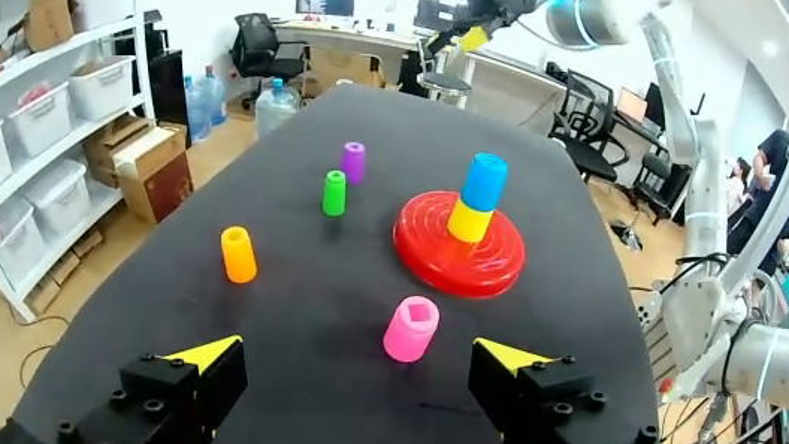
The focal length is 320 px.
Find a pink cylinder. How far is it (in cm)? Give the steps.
Position in the image: (411, 329)
Edge pixels: (390, 320), (431, 338)
Span in pixels = √((431 − 390)² + (338 − 320)²) = 45 px
Physical span ≈ 3.7 cm
Distance from the camera = focal length × physical span / span in pixels = 320 × 3.7 / 45 = 26.3 cm
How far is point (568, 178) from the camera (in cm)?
64.2
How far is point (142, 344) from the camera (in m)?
0.23
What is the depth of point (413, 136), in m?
0.66
